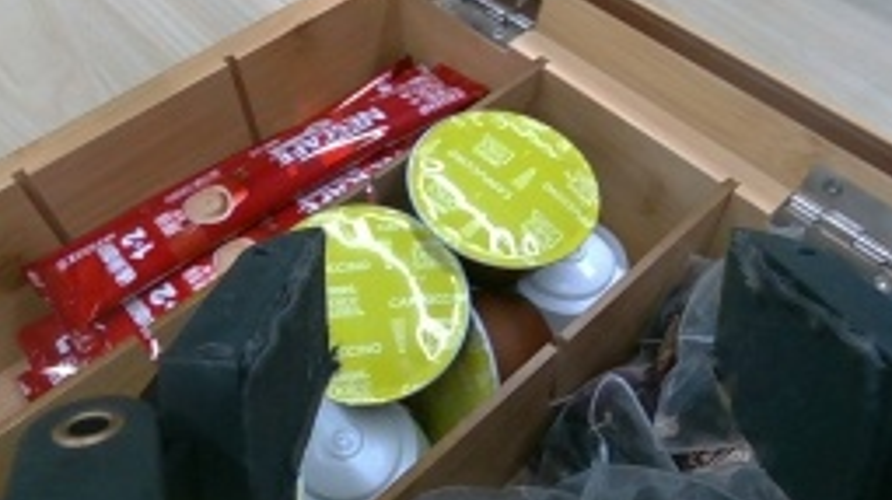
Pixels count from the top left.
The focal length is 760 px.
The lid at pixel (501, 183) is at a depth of 0.21m.
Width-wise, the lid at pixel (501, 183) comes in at 0.05m.
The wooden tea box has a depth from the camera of 0.21m.
